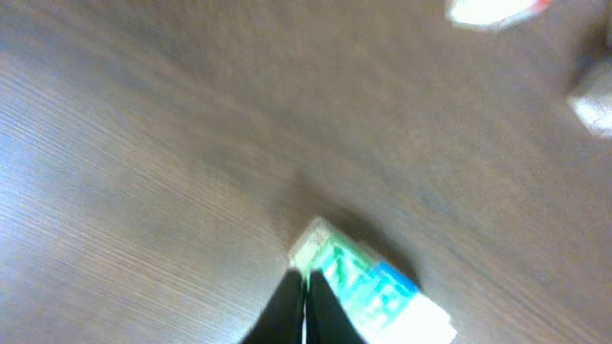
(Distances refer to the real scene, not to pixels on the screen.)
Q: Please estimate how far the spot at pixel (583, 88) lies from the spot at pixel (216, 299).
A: 0.253 meters
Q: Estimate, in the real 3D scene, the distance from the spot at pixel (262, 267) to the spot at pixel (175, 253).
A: 0.045 meters
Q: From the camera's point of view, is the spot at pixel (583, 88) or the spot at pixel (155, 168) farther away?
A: the spot at pixel (583, 88)
